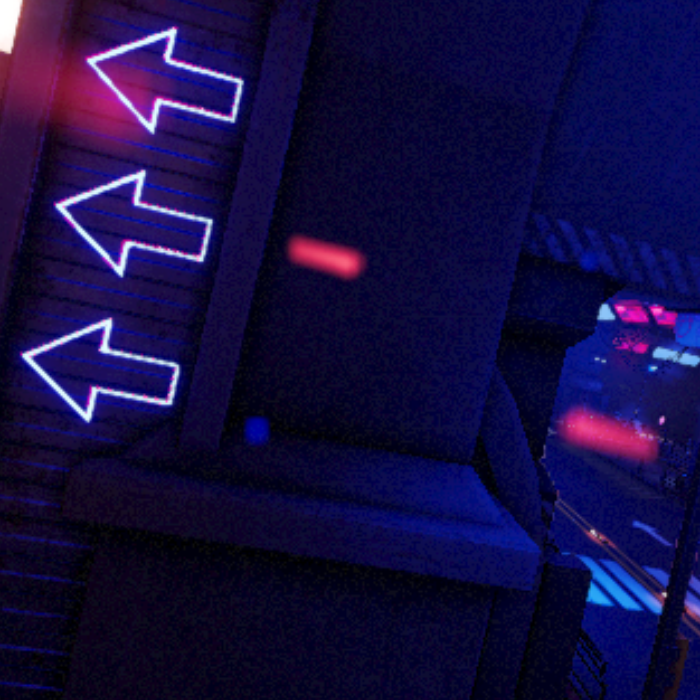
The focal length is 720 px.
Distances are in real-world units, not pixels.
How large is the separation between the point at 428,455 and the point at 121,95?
4660 millimetres

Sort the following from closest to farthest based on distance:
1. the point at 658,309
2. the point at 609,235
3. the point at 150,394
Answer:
the point at 150,394
the point at 609,235
the point at 658,309

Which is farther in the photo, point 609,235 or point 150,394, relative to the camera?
point 609,235

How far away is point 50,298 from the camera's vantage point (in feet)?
23.9

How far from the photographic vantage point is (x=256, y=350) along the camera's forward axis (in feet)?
24.4

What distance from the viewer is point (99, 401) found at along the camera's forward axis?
7.36 m

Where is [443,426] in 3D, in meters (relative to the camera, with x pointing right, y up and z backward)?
(1.04, -0.80, -7.57)

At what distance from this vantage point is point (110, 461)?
700 cm

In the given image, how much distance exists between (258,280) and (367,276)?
111cm

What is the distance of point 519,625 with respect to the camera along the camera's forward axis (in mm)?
9277

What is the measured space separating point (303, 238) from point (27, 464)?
341 cm

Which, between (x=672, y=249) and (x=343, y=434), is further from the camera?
(x=672, y=249)

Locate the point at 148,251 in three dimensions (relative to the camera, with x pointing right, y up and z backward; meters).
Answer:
(-1.89, 0.97, -7.27)

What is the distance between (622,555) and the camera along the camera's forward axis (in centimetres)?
2228

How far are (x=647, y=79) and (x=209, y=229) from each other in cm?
553

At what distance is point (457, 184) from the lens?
7.37 m

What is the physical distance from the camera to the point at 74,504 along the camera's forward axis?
6.78m

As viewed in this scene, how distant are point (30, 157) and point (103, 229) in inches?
33.8

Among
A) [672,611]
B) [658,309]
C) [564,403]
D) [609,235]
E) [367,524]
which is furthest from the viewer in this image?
[564,403]

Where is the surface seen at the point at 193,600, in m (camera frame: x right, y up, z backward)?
(-1.44, -2.38, -7.18)

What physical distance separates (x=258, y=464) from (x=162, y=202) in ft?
8.90

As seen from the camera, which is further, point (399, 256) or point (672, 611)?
point (672, 611)

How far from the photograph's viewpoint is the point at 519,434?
921cm
